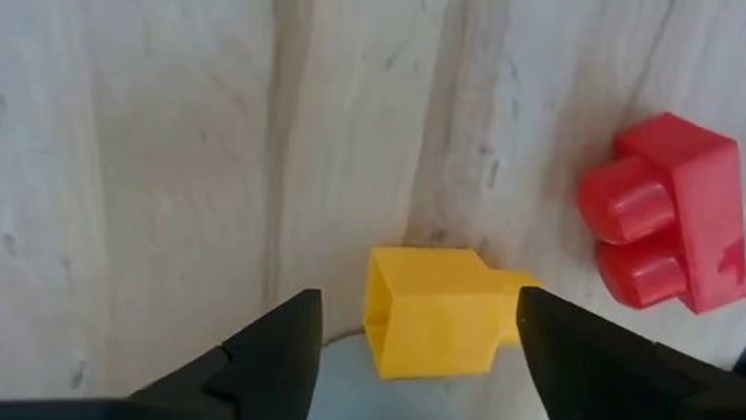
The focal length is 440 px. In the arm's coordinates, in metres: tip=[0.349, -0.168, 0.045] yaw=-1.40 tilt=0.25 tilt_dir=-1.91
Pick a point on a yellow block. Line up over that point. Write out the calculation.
Yellow block: pixel (434, 313)
Spot straight below the gripper: (375, 220)
Offset right in the picture ~ 0.010 m
Offset up in the picture ~ -0.017 m
Picture right, in the arm's axes = (cos(yaw), sin(yaw)) = (cos(-1.40), sin(-1.40)) = (0.170, -0.985)
Picture up, in the arm's axes = (-sin(yaw), cos(yaw)) = (0.985, 0.170)
Move = offset right * picture right + offset up * picture up = 0.010 * (0.170, -0.985) + (-0.017) * (0.985, 0.170) = (-0.015, -0.013) m
Goal = tip + move = (0.349, -0.168) + (-0.015, -0.013) = (0.334, -0.181) m
Distance to move = sqrt((-0.015)**2 + (-0.013)**2) = 0.01985 m
Lined up to begin with (within 0.02 m)? 0.01985 < 0.02, so yes
